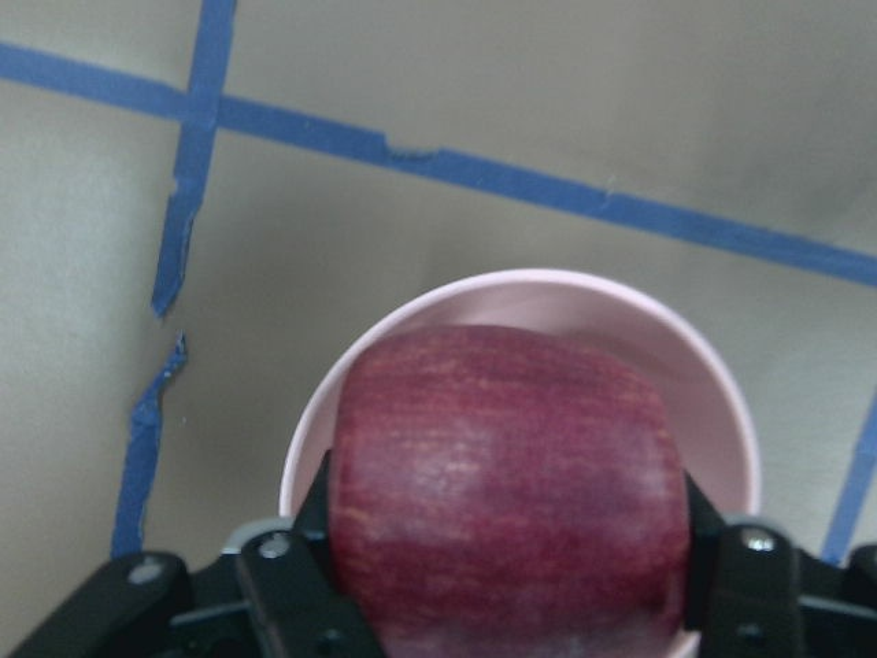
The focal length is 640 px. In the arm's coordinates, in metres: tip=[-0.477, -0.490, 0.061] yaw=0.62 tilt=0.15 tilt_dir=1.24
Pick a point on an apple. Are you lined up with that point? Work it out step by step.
Apple: pixel (510, 507)
Going straight down, the gripper lands at: (495, 482)
Error right in the image ~ -0.005 m, ignoring height (the point only appears right of the landing spot because of the viewpoint)
Error up in the image ~ 0.012 m, ignoring height (the point only appears below the landing spot because of the viewpoint)
Image right, in the arm's axes = (cos(yaw), sin(yaw)) = (cos(0.62), sin(0.62)) = (0.814, 0.581)
Image up, in the arm's axes = (-sin(yaw), cos(yaw)) = (-0.581, 0.814)
Move = error right * image right + error up * image up = -0.005 * (0.814, 0.581) + 0.012 * (-0.581, 0.814) = (-0.011, 0.007) m
Goal = tip + move = (-0.477, -0.490) + (-0.011, 0.007) = (-0.488, -0.483) m
Length of the move = sqrt((-0.011)**2 + 0.007**2) = 0.013 m
Lined up (within 0.02 m)? 0.013 < 0.02, so yes
